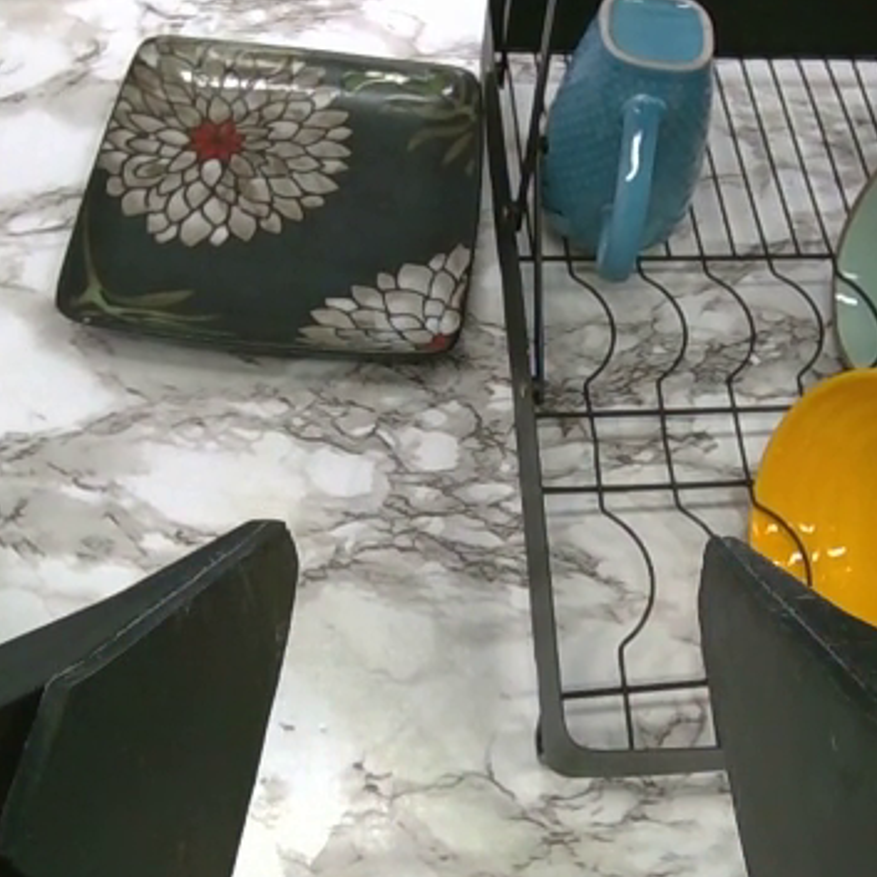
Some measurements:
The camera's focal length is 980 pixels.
> What distance is the black square flower-patterned plate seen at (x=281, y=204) from the camera at? No need to be exact. Tell me briefly.
506 millimeters.
> The black square flower-patterned plate left of the gripper?
yes
